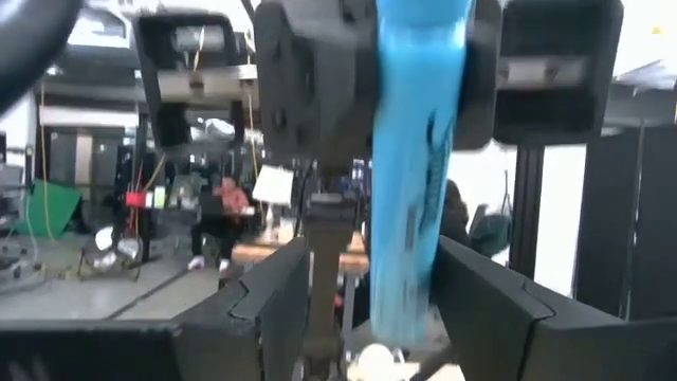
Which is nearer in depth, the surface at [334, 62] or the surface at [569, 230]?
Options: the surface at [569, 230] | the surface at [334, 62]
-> the surface at [334, 62]
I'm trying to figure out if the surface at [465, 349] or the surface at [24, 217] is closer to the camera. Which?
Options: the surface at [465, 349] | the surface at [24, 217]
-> the surface at [465, 349]
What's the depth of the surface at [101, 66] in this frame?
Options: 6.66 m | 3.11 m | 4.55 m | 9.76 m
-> 4.55 m
